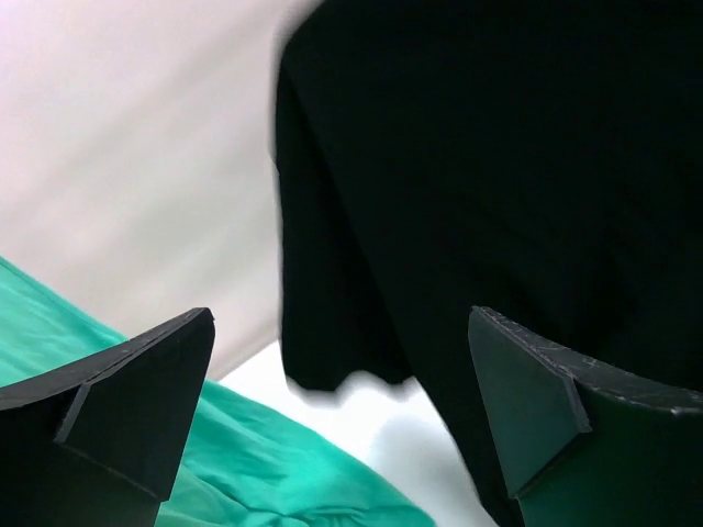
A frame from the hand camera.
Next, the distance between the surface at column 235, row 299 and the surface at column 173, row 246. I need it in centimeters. 13.5 cm
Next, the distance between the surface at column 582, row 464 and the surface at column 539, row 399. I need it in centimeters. 1.9 cm
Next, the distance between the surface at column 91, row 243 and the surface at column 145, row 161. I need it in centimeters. 12.9 cm
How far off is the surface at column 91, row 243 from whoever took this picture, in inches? 21.7 in
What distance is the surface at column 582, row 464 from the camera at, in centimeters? 7.6 cm
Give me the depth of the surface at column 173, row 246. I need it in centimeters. 59.9 cm
